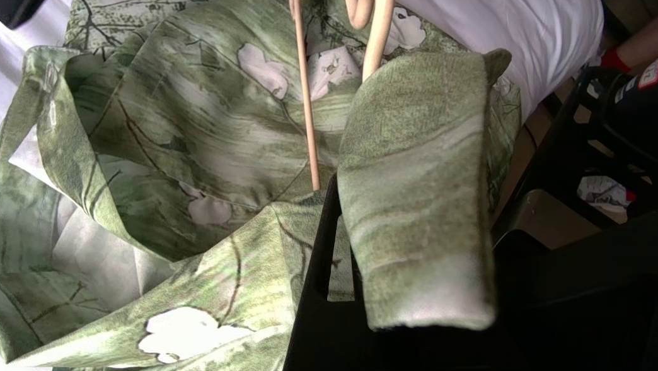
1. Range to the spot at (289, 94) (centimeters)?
28.4 centimeters, roughly.
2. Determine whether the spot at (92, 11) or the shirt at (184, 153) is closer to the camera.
Closer: the shirt at (184, 153)
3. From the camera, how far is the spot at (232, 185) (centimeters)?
I'd say 23.8 centimeters.
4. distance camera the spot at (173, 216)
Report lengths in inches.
8.1 inches.
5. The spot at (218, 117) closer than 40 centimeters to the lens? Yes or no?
Yes.
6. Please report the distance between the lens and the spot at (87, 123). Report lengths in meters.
I'd estimate 0.210 meters.
